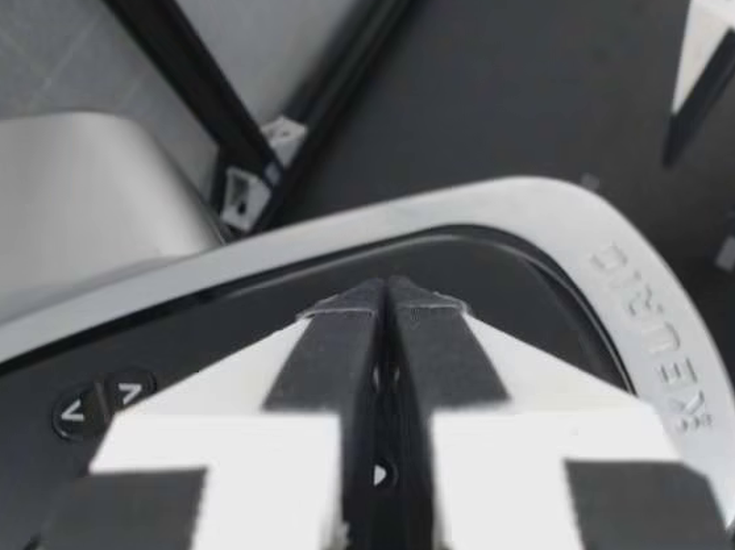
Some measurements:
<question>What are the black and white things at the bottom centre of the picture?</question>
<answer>The gripper's fingers</answer>
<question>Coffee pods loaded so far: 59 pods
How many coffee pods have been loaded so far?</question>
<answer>59 pods</answer>
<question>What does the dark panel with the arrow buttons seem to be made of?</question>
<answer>It seems to be made of glossy black plastic.</answer>
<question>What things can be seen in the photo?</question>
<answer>Gripper fingers, a Keurig coffee machine, black bars</answer>
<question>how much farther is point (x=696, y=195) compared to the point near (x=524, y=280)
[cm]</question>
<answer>around 28.0 centimeters</answer>
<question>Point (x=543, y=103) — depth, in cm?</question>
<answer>around 52.8 centimeters</answer>
